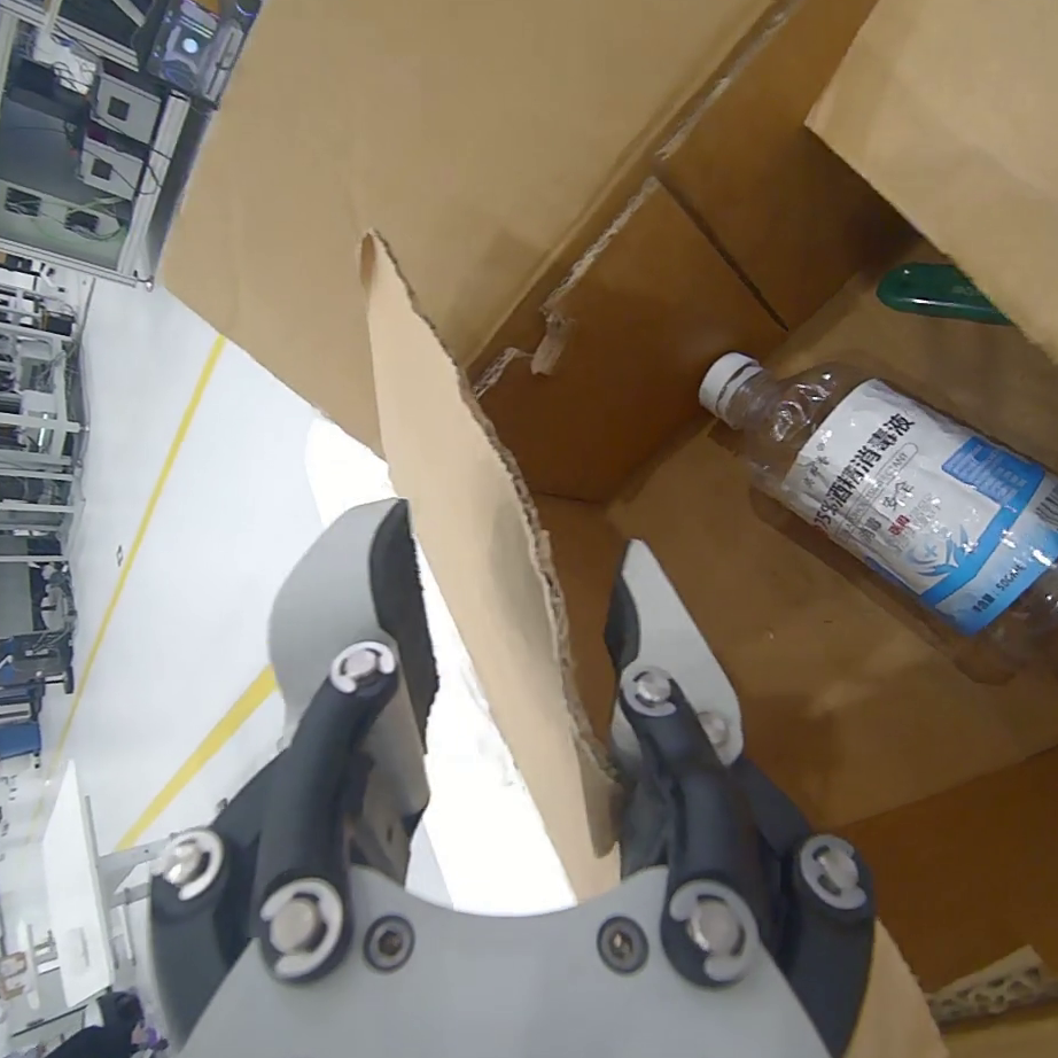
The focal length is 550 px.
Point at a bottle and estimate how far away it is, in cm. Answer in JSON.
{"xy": [1008, 558], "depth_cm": 18.0}
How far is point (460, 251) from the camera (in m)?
0.195
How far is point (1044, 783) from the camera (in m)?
0.202
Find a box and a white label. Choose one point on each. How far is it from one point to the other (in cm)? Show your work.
Box: pixel (584, 162), depth ≈ 17.4 cm
White label: pixel (936, 507), depth ≈ 19.3 cm
Difference in the image plane ≈ 17.1 cm
Depth difference = 19.3 − 17.4 = 1.9 cm
Straight-line distance = √(difference in the image plane² + depth difference²) = √(17.1² + 1.9²) = 17.2 cm
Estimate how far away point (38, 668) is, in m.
4.242
